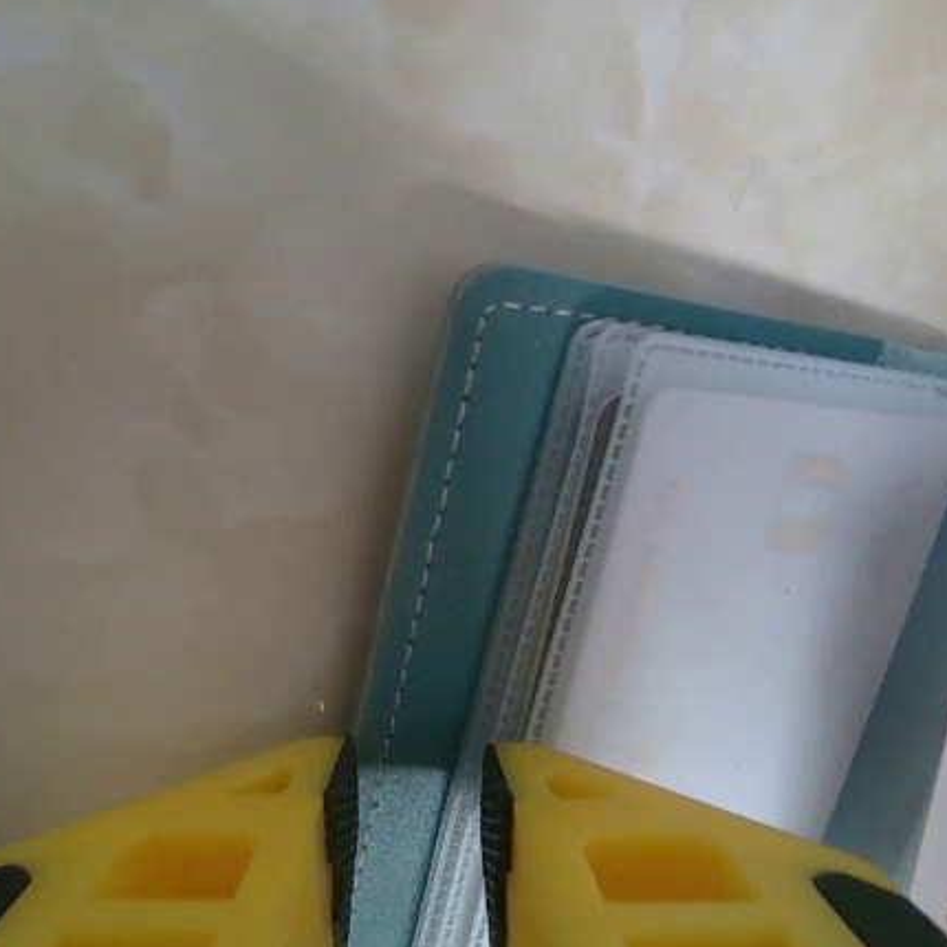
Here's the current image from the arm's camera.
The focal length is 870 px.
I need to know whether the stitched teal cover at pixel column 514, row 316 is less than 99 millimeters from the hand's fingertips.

yep

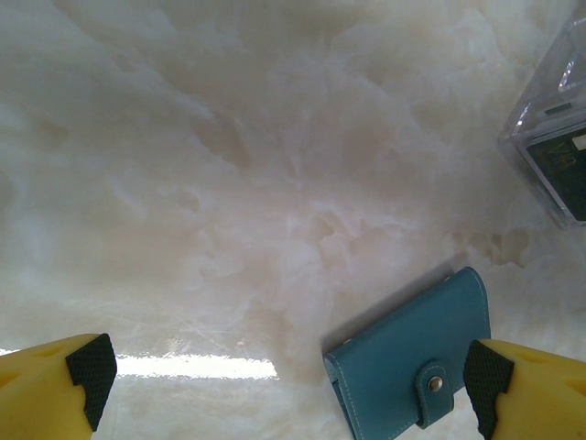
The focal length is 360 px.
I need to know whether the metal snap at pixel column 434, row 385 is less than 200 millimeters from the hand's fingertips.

yep

